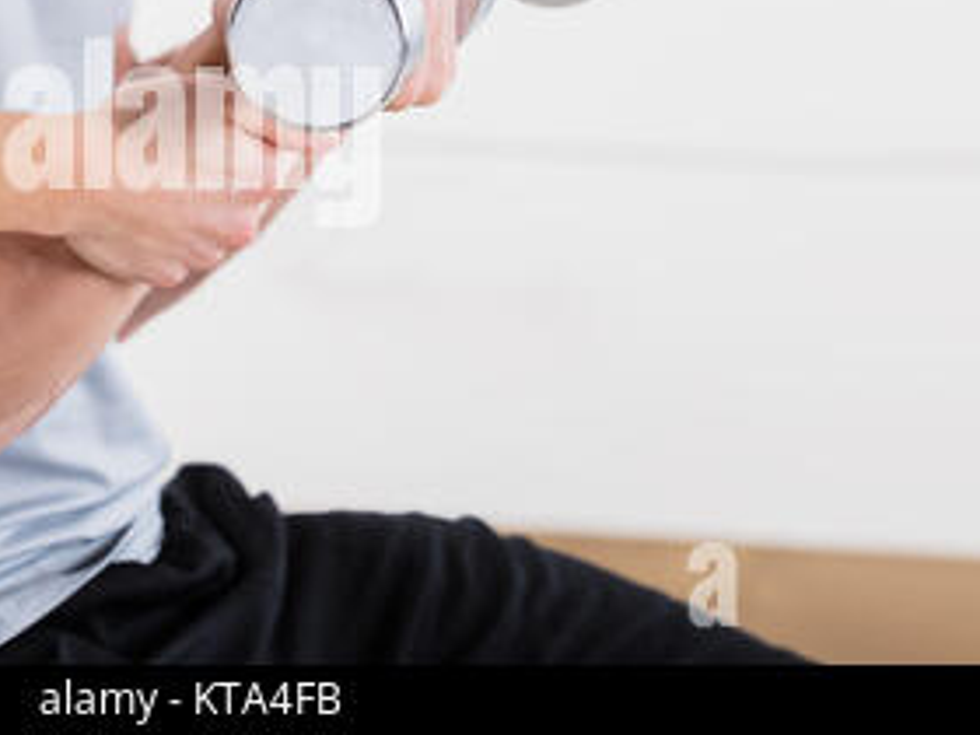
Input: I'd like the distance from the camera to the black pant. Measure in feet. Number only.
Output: 5.5
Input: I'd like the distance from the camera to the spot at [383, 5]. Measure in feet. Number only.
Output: 4.2
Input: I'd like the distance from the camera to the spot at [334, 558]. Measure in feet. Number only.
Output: 5.5
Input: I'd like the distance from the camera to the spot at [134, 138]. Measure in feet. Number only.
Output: 4.3
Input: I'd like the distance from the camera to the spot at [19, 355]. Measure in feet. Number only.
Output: 4.4
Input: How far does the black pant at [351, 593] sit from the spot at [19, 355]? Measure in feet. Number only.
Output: 1.3
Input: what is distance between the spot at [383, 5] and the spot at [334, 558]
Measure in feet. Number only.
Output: 1.7
